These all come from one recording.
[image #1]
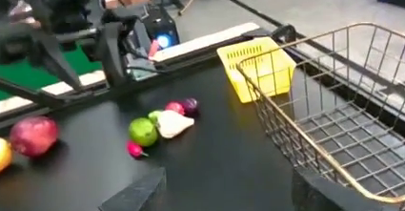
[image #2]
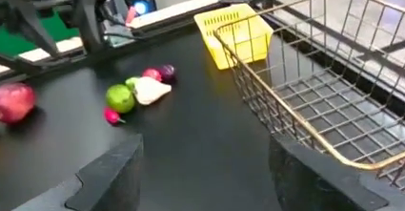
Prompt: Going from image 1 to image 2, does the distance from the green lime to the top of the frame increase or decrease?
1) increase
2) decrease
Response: 2)

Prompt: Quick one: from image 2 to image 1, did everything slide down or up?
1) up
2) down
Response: 2)

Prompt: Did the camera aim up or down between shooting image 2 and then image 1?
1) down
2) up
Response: 2)

